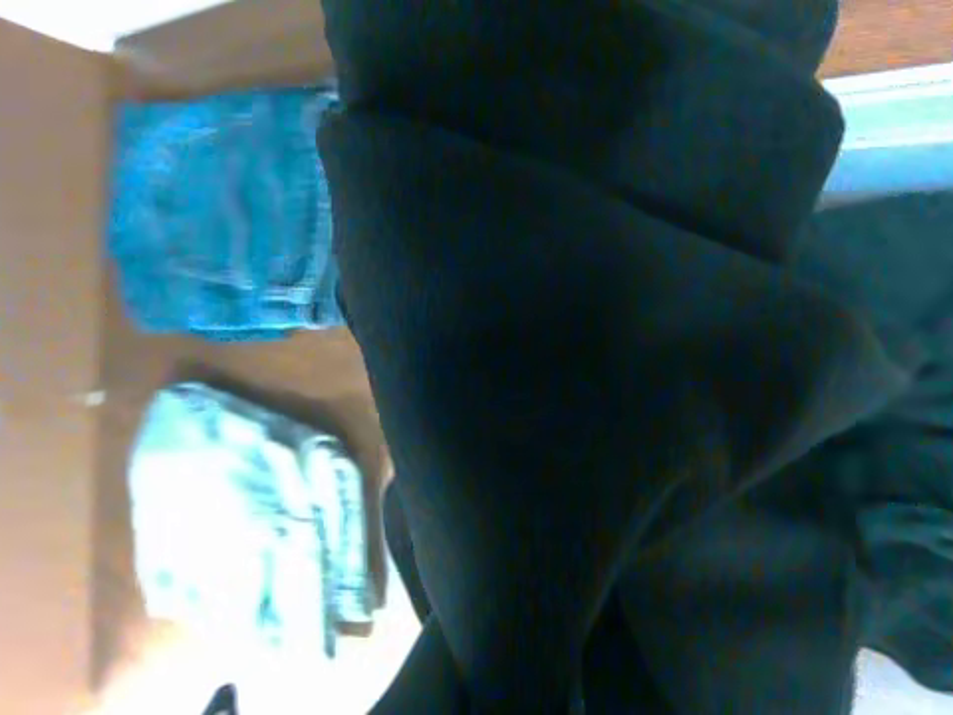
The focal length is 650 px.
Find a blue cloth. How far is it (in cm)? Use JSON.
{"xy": [221, 195], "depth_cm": 57.2}
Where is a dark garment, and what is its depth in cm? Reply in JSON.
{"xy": [578, 147], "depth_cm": 10.9}
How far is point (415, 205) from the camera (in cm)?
9.7
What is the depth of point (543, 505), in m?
0.083
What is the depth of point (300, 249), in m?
0.510
